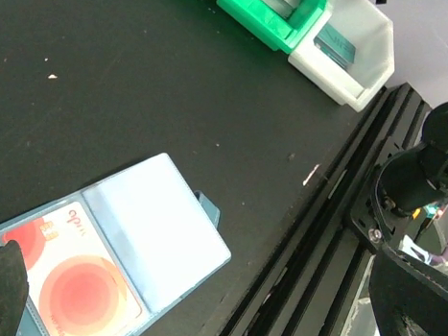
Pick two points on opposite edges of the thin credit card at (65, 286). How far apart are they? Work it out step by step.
True span ≈ 5.3 cm
Edge pixels: (32, 304), (113, 261)
Span in the image = sqrt((113 - 32)^2 + (304 - 261)^2) = 92 px
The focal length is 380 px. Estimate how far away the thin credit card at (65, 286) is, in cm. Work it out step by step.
Depth = focal length * true span / span in the image = 380 * 5.3 / 92 = 21.9 cm
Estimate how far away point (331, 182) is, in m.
0.428
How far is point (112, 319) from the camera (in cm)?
23.2
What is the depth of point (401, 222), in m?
0.431
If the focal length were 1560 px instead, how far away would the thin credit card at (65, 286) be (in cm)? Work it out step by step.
Depth = focal length * true span / span in the image = 1560 * 5.3 / 92 = 89.9 cm
